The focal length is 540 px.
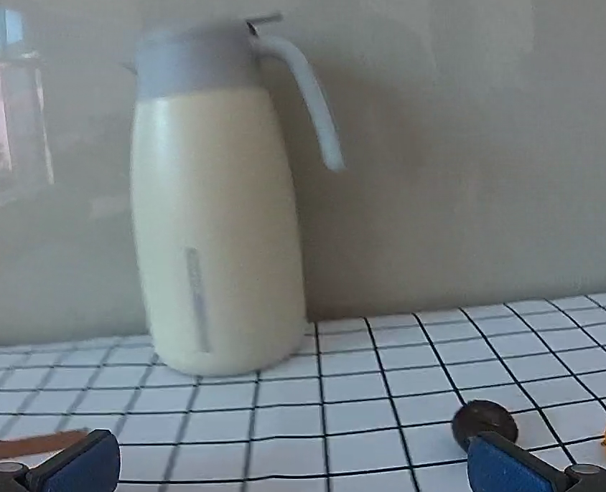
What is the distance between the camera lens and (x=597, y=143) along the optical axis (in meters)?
0.484

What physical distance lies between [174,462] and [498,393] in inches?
8.68

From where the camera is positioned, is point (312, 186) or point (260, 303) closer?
point (260, 303)

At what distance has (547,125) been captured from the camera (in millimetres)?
481

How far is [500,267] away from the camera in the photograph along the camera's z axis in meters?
0.510

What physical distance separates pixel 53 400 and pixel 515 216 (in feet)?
1.475

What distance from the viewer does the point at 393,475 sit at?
273 mm

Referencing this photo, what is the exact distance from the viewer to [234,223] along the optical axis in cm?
38.3

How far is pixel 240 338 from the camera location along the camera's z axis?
1.296 ft

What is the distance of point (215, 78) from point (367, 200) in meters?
0.190

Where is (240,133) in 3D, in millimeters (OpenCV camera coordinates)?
(-45, -82, 381)

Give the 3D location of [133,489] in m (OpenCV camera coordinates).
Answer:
(-0.097, 0.137, 0.273)

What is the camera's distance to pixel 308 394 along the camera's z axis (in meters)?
0.371

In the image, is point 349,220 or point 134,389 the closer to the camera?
point 134,389

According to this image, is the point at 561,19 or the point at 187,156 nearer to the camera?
the point at 187,156

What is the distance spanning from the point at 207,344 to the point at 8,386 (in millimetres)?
191

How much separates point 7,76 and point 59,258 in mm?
197

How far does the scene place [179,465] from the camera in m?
0.297

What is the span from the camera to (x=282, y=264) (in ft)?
1.357

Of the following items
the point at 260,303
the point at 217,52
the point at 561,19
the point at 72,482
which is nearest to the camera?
the point at 72,482

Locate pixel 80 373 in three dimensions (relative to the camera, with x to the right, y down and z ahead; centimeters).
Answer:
(-19.1, 10.6, 42.4)

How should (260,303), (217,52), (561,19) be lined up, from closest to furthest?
(217,52), (260,303), (561,19)

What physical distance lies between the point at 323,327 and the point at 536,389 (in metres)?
0.205
